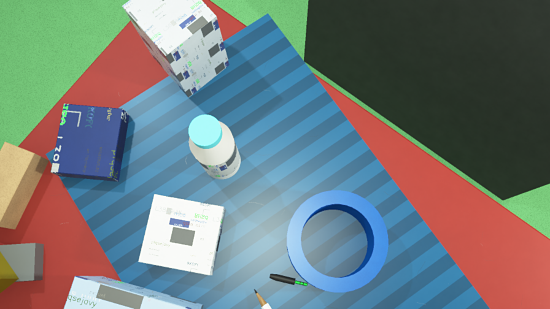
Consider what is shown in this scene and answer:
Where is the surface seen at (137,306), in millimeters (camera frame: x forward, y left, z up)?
(510, 132, -146)

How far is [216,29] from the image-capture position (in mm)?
553

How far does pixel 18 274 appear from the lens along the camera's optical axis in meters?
0.580

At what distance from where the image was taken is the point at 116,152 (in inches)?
23.85

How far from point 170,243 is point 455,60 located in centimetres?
76.3

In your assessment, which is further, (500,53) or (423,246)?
(500,53)

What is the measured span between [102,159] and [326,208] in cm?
25.7

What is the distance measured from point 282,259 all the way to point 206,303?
97mm

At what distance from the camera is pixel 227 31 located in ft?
2.175

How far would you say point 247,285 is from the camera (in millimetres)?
592

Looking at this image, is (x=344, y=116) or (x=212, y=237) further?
(x=344, y=116)

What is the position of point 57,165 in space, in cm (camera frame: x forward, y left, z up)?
(60.0, 24.5, -1.3)

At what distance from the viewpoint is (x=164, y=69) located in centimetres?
64.8

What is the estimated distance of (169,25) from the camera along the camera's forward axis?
1.730 feet

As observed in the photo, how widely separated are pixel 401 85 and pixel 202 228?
909 millimetres

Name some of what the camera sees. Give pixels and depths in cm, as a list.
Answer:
- box (90, 142): 60.6 cm
- plug (286, 279): 58.5 cm

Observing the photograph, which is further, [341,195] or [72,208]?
[72,208]

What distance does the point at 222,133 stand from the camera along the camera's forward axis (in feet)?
1.683
